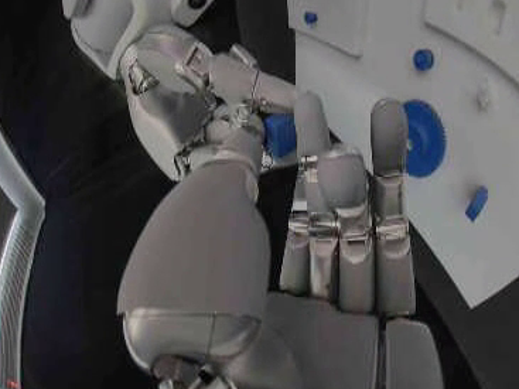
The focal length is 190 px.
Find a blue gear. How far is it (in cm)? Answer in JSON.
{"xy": [427, 142], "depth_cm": 12.2}
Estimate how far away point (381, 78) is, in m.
0.147
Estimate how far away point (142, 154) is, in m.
1.026
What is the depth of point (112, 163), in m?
1.024
